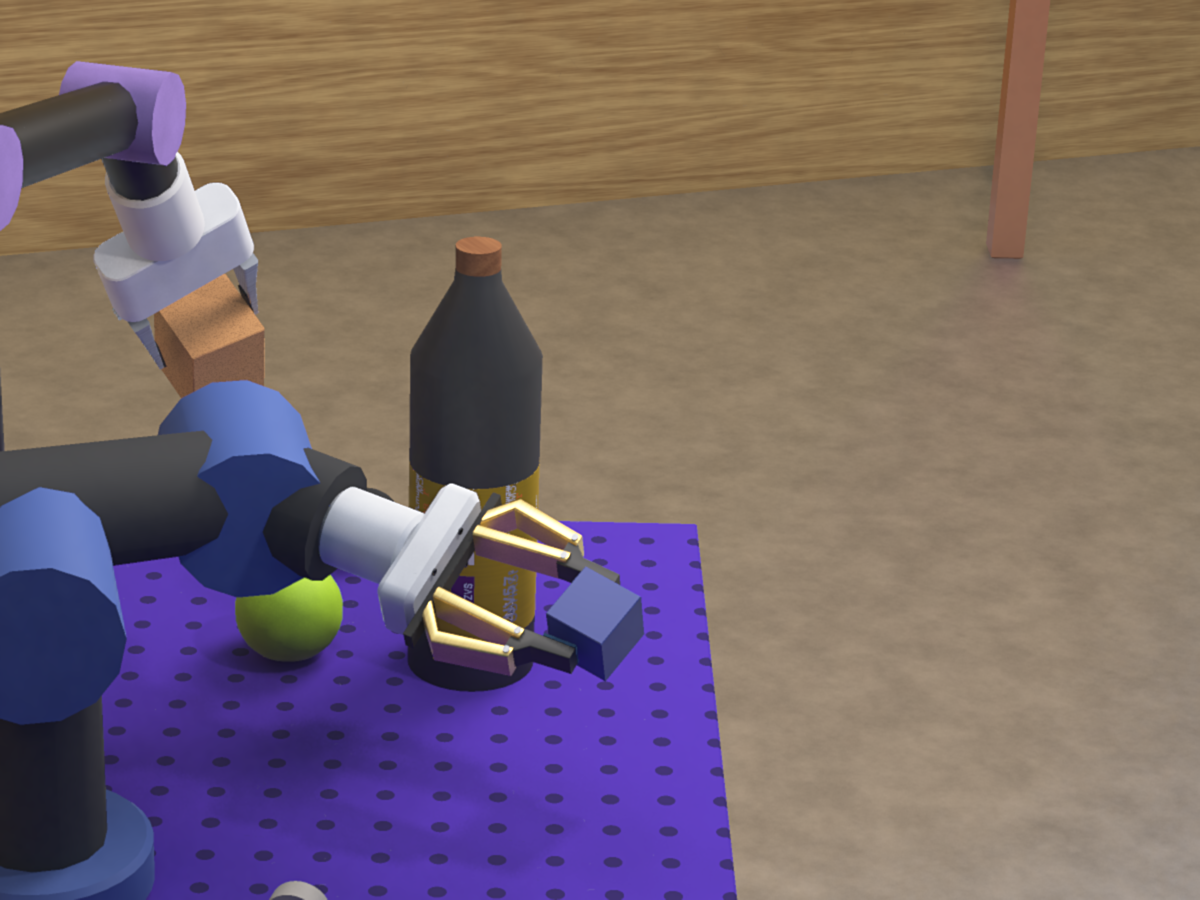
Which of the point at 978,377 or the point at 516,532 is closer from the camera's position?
the point at 516,532

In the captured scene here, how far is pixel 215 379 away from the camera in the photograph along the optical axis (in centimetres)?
234.2

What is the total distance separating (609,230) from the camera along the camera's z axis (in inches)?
191.87

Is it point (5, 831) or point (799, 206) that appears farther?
point (799, 206)

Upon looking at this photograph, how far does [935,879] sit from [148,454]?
158.6 centimetres

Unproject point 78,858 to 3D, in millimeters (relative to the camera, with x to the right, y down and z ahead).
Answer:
(-310, 243, 1789)

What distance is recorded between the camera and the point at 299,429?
6.339ft

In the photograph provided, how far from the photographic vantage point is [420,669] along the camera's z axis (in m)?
2.066

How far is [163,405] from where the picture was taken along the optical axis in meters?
4.215

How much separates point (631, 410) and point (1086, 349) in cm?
73.6

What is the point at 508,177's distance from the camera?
4917mm

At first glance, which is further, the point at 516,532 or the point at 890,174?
the point at 890,174

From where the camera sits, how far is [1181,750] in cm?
347.3

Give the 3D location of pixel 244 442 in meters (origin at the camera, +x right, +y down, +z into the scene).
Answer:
(-0.221, -0.005, 1.866)

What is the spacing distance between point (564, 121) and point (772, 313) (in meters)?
0.559

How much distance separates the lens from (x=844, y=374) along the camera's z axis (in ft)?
14.416

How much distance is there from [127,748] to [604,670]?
1.150 ft

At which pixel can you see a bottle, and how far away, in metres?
[476, 439], 1.973 metres
